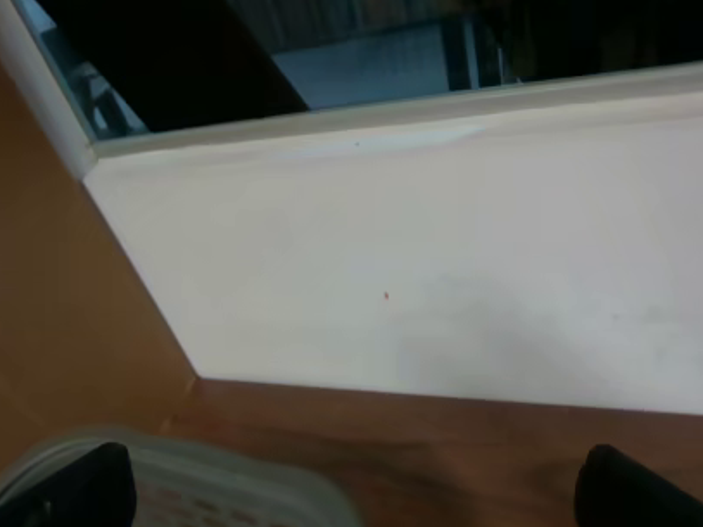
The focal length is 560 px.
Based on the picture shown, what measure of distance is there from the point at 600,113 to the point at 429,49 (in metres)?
0.160

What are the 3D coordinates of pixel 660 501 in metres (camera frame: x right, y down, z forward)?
(0.040, 0.031, 0.071)

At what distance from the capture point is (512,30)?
488 millimetres

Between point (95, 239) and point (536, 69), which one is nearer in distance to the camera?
point (536, 69)

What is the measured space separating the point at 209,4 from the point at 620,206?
1.404 ft

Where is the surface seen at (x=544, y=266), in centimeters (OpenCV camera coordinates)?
(19.4, 0.4, 56.3)

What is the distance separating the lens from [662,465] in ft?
1.910

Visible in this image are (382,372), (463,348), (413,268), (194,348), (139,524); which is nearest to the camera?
(139,524)

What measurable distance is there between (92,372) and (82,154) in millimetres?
266

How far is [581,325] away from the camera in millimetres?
595

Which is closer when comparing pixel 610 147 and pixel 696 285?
pixel 610 147

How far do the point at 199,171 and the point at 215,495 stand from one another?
36.2 cm

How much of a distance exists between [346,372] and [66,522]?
69.4cm

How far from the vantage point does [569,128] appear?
47.7cm

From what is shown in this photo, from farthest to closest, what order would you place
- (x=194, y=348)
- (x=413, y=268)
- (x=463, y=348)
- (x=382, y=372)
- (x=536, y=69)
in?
1. (x=194, y=348)
2. (x=382, y=372)
3. (x=463, y=348)
4. (x=413, y=268)
5. (x=536, y=69)

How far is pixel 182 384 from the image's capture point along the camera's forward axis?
2.749ft

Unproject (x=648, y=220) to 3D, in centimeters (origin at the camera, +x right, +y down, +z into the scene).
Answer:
(26.6, -3.9, 50.1)

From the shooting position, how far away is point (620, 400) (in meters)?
0.642

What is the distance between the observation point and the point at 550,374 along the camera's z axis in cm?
65.0

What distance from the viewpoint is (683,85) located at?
0.445 metres

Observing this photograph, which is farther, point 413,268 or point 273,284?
point 273,284

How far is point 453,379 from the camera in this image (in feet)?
2.311

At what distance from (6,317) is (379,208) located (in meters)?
0.409
